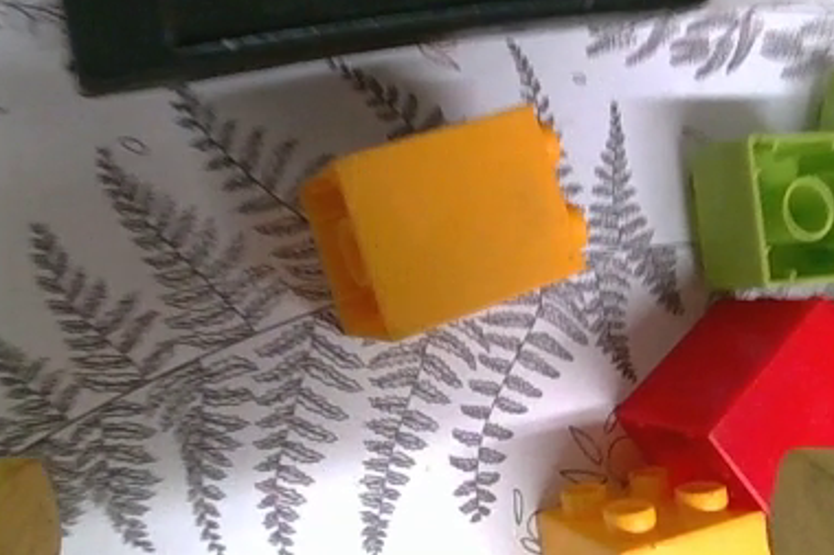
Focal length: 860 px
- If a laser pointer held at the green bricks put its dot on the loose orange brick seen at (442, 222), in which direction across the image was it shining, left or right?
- Left.
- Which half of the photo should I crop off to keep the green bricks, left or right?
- Left.
